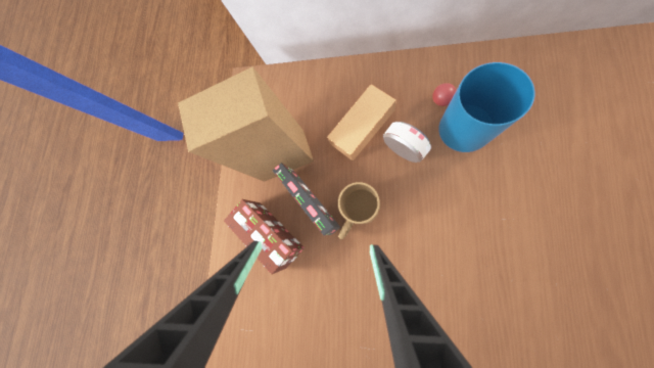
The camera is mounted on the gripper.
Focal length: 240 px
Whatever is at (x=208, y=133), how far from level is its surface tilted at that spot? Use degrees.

About 0 degrees

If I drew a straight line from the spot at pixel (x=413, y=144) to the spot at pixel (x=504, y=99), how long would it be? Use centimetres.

About 17.1 cm

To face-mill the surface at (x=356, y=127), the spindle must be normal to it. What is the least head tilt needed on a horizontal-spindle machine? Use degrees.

About 90 degrees

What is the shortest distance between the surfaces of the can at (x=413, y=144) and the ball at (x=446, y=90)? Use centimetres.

About 8.9 cm

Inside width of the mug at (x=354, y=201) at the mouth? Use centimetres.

About 6.7 cm

